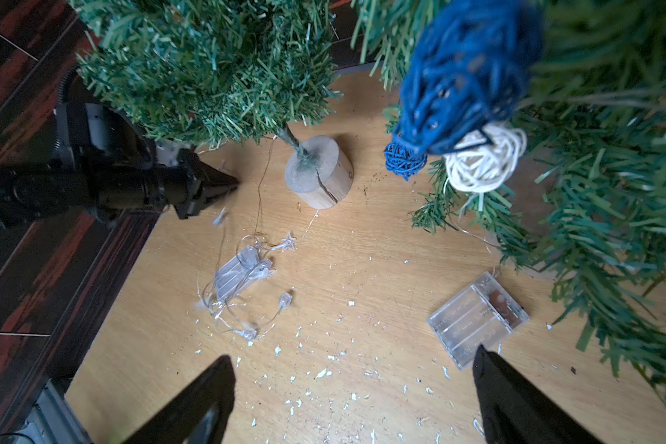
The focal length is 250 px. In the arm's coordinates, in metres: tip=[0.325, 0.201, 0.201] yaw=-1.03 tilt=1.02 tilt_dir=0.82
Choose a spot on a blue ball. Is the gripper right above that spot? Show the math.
Blue ball: pixel (466, 80)
Going straight down, the gripper lands at: (434, 369)
Error right in the image ≈ 0.051 m
Error up in the image ≈ 0.044 m
Image right, in the arm's axes = (cos(yaw), sin(yaw)) = (cos(-1.03), sin(-1.03)) = (0.515, -0.857)
Image up, in the arm's axes = (-sin(yaw), cos(yaw)) = (0.857, 0.515)
Move = error right × image right + error up × image up = 0.051 × (0.515, -0.857) + 0.044 × (0.857, 0.515) = (0.064, -0.021) m
New position = tip + move = (0.325, 0.201) + (0.064, -0.021) = (0.389, 0.180) m
Distance to move = √(0.064² + (-0.021)²) = 0.067 m
Lined up (within 0.02 m)? 0.067 ≥ 0.02, so no
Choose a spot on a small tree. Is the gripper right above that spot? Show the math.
Small tree: pixel (213, 71)
Going straight down, the gripper lands at: (434, 369)
Error right in the image ≈ -0.102 m
Error up in the image ≈ 0.185 m
Image right, in the arm's axes = (cos(yaw), sin(yaw)) = (cos(-1.03), sin(-1.03)) = (0.515, -0.857)
Image up, in the arm's axes = (-sin(yaw), cos(yaw)) = (0.857, 0.515)
Move = error right × image right + error up × image up = -0.102 × (0.515, -0.857) + 0.185 × (0.857, 0.515) = (0.106, 0.183) m
New position = tip + move = (0.325, 0.201) + (0.106, 0.183) = (0.431, 0.384) m
Distance to move = √(0.106² + 0.183²) = 0.211 m
Lined up (within 0.02 m)? 0.211 ≥ 0.02, so no
